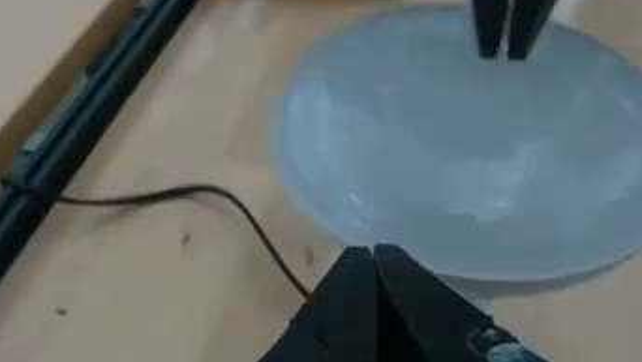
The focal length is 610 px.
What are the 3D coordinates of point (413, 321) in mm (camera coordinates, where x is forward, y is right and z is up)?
(77, 12, -18)

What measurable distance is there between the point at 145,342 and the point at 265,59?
0.216 m

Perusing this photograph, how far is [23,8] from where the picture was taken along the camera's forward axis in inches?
19.35

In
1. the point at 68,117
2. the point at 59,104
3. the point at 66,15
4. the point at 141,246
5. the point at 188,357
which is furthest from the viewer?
the point at 66,15

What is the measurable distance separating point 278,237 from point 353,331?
0.839ft

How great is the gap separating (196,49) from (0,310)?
22.0cm

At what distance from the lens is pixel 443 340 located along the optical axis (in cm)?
7.2

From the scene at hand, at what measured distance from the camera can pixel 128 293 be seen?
0.312m

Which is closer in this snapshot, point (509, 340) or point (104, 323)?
point (509, 340)

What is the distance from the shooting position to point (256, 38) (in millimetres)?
442

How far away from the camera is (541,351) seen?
0.275m

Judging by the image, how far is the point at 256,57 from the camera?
429 millimetres

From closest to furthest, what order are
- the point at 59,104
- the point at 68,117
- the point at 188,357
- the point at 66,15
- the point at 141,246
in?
1. the point at 188,357
2. the point at 141,246
3. the point at 68,117
4. the point at 59,104
5. the point at 66,15

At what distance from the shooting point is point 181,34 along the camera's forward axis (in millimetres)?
453

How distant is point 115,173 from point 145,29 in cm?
12.4

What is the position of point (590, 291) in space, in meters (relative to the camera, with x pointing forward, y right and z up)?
(0.292, 0.129, -0.053)

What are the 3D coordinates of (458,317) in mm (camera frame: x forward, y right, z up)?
(77, 17, -17)

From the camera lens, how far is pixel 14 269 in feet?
1.072

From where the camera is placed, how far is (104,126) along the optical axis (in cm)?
38.8

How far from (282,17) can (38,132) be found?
192 millimetres

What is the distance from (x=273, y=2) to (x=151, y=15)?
9.4cm

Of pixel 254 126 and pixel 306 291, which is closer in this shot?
pixel 306 291

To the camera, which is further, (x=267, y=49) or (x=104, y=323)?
(x=267, y=49)
